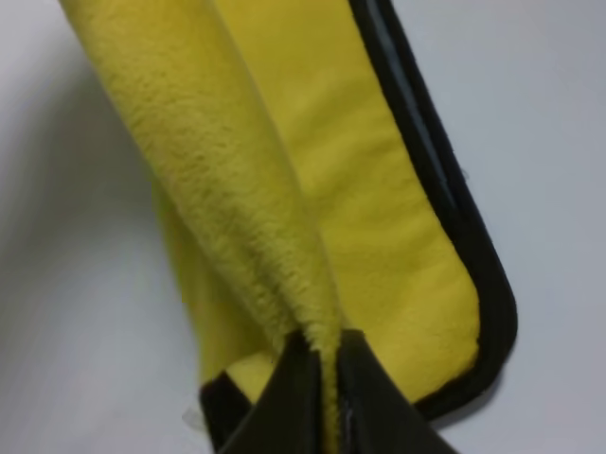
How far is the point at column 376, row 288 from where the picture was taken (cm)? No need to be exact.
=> 24 cm
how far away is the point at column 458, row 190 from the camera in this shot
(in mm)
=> 260 mm
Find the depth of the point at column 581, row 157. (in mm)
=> 297 mm
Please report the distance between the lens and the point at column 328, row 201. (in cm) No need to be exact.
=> 25 cm
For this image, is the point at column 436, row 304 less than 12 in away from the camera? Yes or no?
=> Yes
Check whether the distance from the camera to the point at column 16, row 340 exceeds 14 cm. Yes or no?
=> Yes
